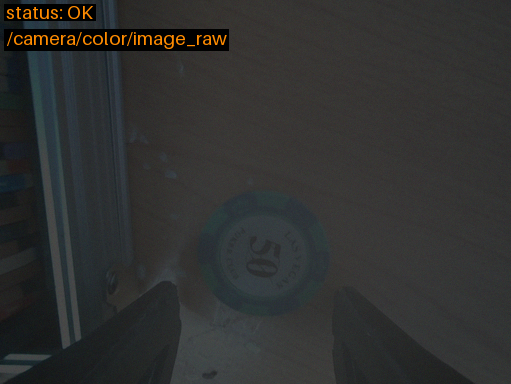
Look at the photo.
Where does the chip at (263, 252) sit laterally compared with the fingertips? Right 1 mm
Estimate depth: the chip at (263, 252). 95 mm
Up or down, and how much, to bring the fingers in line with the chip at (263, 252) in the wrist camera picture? Up 13 mm
